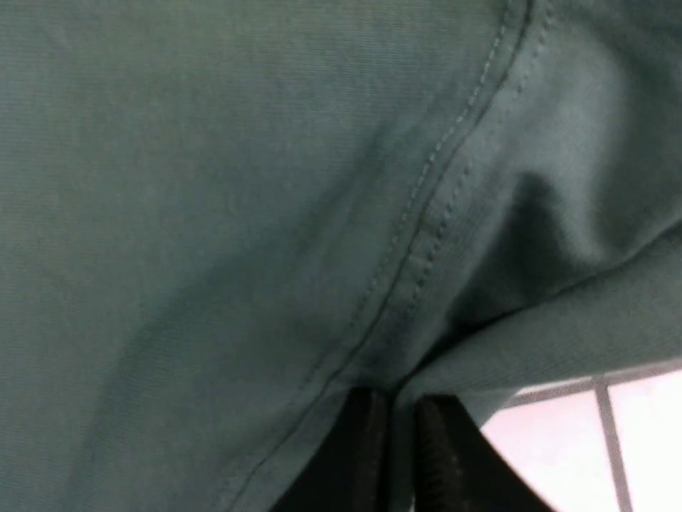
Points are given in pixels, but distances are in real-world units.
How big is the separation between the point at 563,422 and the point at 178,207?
0.268 ft

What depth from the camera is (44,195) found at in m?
0.12

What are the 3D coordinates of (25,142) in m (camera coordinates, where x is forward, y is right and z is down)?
(0.115, -0.054, -0.019)

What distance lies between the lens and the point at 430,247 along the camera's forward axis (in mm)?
107

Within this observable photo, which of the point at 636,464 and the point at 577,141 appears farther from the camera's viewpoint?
the point at 636,464

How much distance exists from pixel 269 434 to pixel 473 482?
0.174ft

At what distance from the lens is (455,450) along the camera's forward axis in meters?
0.09

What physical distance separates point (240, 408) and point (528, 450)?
2.21 inches

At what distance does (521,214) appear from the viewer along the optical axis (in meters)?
0.10

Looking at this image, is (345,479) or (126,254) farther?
(126,254)

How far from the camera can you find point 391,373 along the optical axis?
0.378ft

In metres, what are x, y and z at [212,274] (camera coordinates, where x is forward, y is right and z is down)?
(0.119, -0.023, 0.003)

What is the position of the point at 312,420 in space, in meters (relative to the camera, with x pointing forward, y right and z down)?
(0.121, -0.005, 0.031)

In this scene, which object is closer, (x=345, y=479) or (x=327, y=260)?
(x=345, y=479)

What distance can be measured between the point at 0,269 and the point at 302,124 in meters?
0.06

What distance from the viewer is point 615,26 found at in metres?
0.10

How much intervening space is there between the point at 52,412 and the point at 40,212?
40 mm

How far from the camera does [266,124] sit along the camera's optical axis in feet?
0.36

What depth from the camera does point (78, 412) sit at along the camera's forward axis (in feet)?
0.42

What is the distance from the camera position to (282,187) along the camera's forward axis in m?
0.11

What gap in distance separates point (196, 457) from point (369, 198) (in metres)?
0.06
